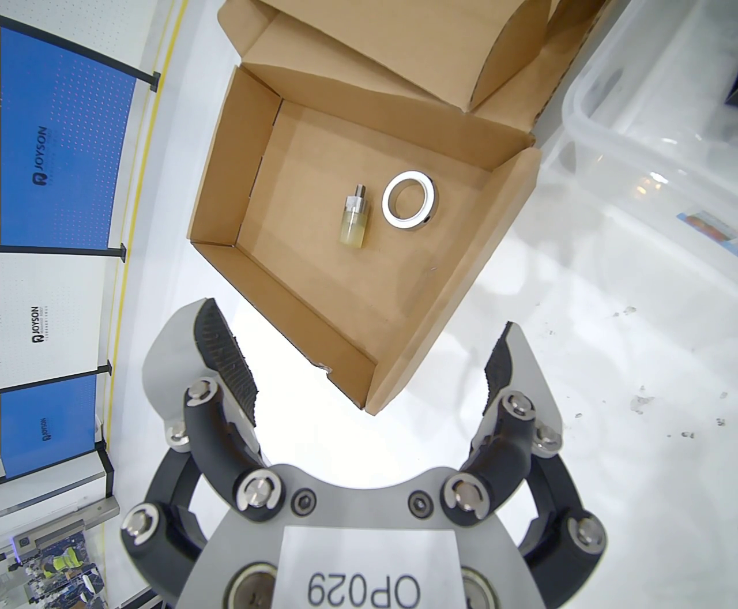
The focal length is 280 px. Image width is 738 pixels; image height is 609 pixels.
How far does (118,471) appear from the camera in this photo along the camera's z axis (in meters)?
2.850

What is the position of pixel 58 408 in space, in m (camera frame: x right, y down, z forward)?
(-2.785, 0.957, 2.383)

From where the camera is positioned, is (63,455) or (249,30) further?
(63,455)

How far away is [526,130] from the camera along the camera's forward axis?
14.6 centimetres

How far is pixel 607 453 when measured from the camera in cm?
18.9

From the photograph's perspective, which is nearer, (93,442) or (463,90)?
(463,90)

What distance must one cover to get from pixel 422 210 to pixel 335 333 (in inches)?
6.12

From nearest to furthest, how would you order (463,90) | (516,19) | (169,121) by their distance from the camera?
1. (516,19)
2. (463,90)
3. (169,121)

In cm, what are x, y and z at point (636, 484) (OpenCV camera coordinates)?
(20.4, 12.8, 17.9)

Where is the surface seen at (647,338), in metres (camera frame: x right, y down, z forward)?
(0.198, 0.022, 0.173)

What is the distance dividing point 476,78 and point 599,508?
31.5cm

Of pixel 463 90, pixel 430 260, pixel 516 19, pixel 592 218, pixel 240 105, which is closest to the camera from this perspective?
pixel 516 19

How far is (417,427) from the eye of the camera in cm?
27.1

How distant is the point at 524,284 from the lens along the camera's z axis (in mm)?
212

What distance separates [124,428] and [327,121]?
136.70 inches

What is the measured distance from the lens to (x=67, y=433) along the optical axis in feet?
8.501

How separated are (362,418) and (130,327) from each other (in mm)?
2625

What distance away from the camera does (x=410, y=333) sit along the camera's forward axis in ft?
0.690

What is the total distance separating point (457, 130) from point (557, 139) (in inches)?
3.14

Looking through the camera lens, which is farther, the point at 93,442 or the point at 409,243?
the point at 93,442

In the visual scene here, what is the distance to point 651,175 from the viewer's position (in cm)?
15.9

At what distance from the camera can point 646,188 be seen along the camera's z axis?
0.543 ft

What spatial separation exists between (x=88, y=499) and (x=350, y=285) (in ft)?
14.911
